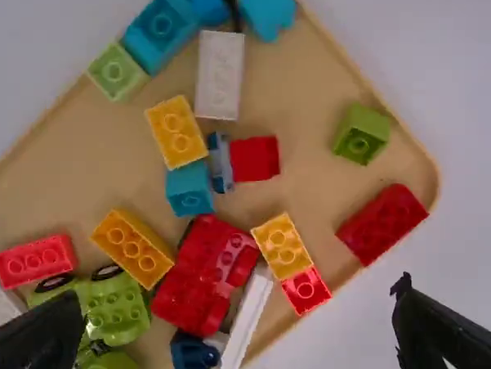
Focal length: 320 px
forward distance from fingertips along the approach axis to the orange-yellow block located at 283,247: 13.6 cm
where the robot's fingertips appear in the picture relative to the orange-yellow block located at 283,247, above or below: below
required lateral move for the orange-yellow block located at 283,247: right
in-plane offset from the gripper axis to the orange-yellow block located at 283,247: right 3.6 cm; down 7.8 cm
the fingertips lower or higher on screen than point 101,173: lower
